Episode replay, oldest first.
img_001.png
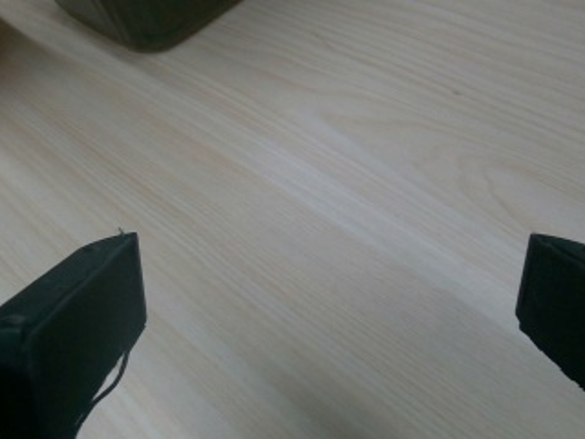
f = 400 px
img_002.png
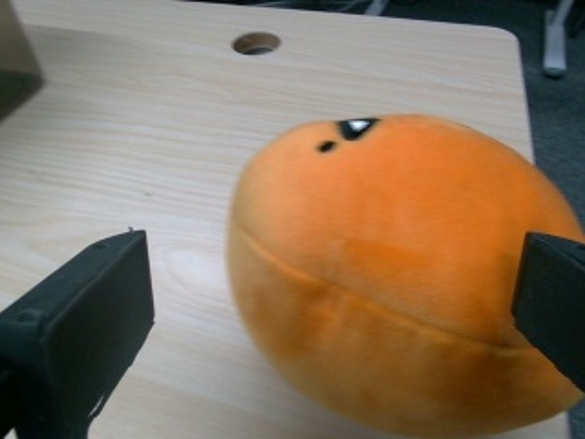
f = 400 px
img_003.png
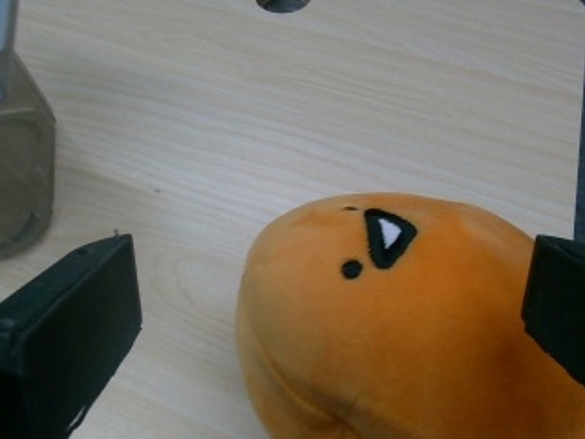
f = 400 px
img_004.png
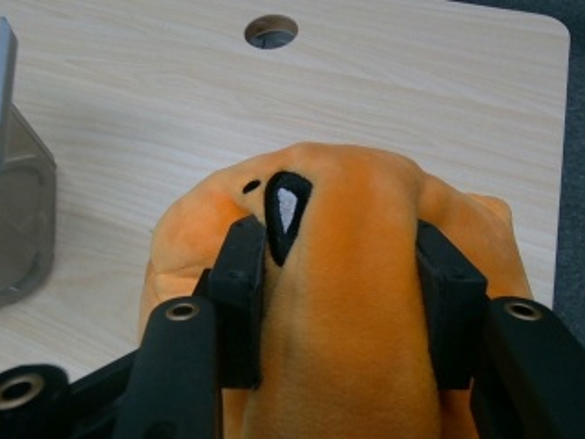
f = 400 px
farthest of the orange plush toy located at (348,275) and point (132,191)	point (132,191)
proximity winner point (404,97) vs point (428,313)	point (428,313)
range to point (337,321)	75 millimeters
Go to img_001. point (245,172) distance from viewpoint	208 millimeters
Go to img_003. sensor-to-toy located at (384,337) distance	102 millimeters
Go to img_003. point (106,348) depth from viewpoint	73 millimeters
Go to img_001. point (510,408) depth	145 millimeters
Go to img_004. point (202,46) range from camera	362 millimeters
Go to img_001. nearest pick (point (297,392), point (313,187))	point (297,392)
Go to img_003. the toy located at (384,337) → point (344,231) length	33 millimeters
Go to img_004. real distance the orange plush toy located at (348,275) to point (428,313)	17 millimeters
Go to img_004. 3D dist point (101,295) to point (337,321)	220 millimeters
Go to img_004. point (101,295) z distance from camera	251 millimeters
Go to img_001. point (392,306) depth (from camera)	167 millimeters
